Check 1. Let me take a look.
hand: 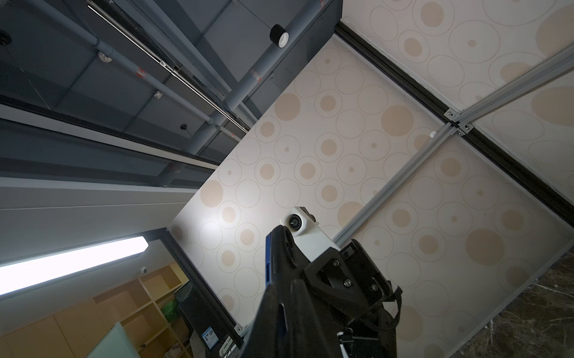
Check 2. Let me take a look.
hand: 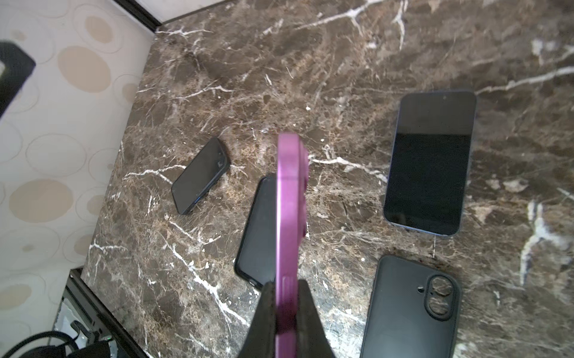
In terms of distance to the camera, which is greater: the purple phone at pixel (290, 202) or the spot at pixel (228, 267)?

I think the spot at pixel (228, 267).

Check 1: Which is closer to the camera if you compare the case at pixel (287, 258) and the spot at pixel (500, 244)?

The case at pixel (287, 258).

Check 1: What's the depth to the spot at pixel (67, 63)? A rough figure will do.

I'd estimate 170 cm.

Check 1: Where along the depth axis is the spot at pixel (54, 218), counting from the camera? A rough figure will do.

Roughly 172 cm from the viewpoint.

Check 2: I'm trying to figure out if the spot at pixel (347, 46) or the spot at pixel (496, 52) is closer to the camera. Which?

Going with the spot at pixel (496, 52).

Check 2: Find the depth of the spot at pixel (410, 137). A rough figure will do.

I'd estimate 23 cm.

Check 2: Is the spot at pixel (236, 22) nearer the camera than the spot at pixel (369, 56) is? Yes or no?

no

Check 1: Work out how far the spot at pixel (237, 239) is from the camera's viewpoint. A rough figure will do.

Estimated at 79 cm.

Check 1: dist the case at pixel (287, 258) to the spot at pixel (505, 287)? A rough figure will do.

Just about 84 cm.

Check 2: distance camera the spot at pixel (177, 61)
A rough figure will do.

51 cm or so.

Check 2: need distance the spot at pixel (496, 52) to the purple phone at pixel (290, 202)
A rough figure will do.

Estimated: 30 cm.

